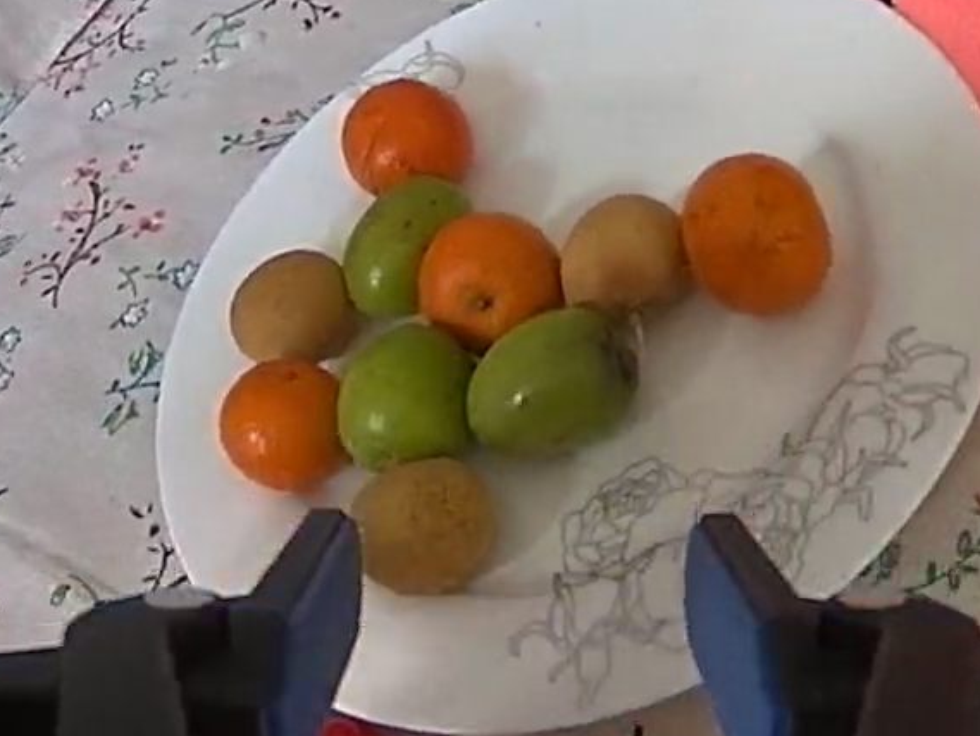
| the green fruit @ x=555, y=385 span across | 3.4 centimeters. |
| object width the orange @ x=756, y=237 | 2.9 centimeters. |
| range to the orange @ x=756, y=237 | 24.9 centimeters. |
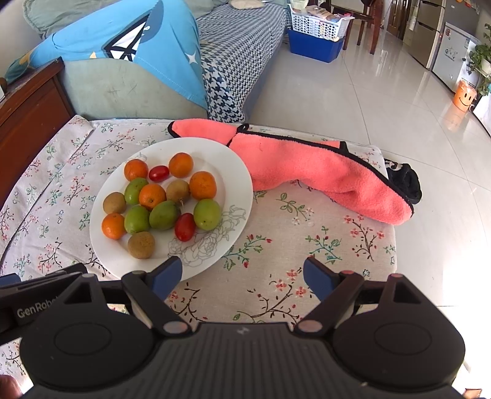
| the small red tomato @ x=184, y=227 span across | 2.2 centimeters. |
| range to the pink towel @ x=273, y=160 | 25.8 centimeters. |
